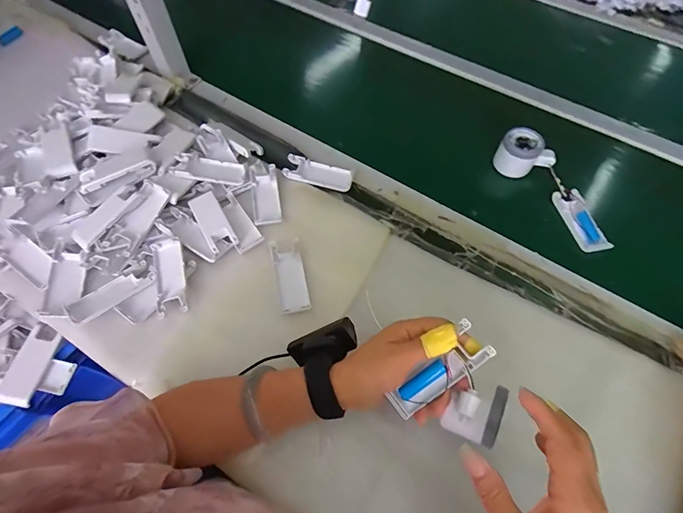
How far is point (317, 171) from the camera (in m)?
0.545
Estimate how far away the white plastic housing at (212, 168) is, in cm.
52.9
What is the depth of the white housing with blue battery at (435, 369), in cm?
32.7
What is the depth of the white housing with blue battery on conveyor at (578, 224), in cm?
52.2
